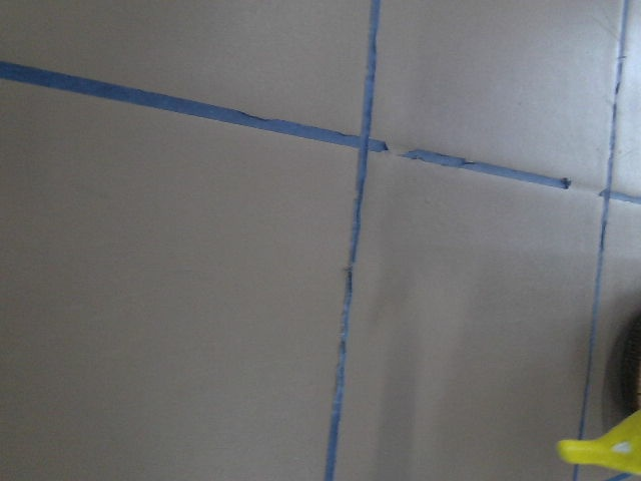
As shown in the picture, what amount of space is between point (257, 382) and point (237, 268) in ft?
0.298

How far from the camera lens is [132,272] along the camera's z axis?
1.012 ft

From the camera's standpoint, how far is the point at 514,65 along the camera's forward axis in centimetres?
49.5

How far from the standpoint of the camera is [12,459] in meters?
0.278

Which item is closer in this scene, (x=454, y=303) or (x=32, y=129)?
(x=32, y=129)

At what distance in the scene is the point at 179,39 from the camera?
0.316 meters

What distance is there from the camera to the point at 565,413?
0.583m

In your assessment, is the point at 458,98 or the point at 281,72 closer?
the point at 281,72

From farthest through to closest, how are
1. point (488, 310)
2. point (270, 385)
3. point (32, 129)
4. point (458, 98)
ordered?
point (488, 310), point (458, 98), point (270, 385), point (32, 129)

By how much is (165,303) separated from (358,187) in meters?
0.182

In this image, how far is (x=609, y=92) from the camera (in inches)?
23.34

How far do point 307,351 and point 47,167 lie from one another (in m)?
0.228

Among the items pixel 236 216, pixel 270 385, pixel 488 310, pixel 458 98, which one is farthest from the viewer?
pixel 488 310

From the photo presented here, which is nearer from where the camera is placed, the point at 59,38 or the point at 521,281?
the point at 59,38

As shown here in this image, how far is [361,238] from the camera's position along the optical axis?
1.322 feet

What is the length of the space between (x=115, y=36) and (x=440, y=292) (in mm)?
345

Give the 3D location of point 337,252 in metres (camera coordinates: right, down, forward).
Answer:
(0.013, 0.007, 0.391)

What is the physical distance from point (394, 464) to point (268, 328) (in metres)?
0.194

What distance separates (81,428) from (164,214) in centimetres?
14.7

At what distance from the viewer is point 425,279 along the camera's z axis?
17.53 inches

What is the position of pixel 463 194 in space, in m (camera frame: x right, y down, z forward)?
(0.142, -0.048, 0.466)

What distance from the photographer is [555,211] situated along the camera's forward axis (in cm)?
54.8

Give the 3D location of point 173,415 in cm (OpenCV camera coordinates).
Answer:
(-10.3, 12.1, 32.7)
